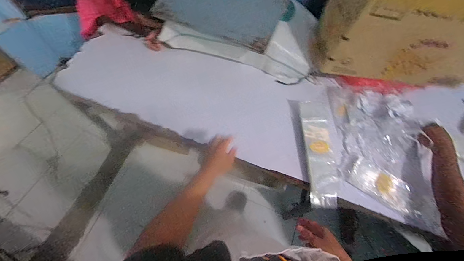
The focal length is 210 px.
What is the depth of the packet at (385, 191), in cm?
71.2
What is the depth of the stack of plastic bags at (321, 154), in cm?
76.8
